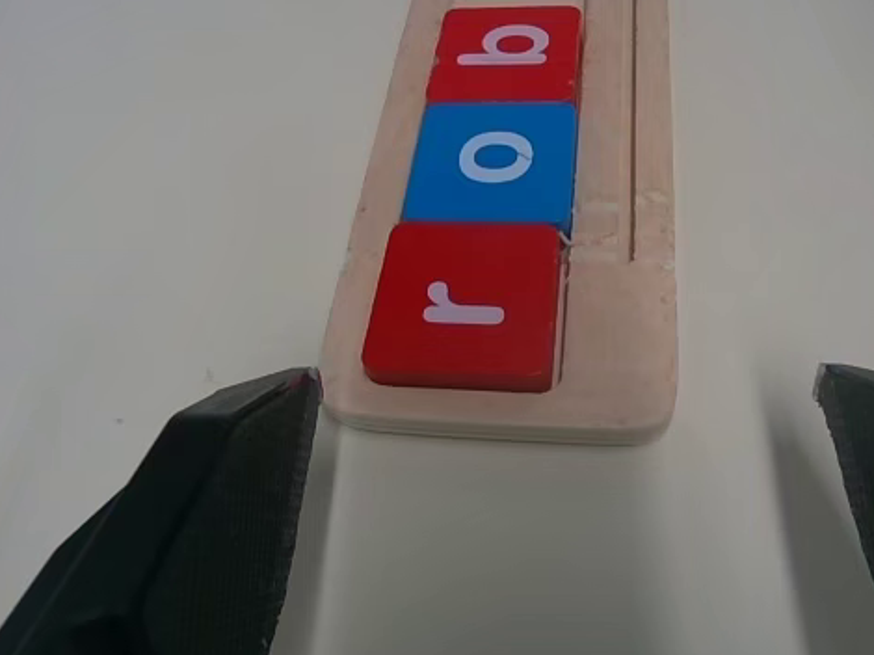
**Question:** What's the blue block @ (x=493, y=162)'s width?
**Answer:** 3.1 cm

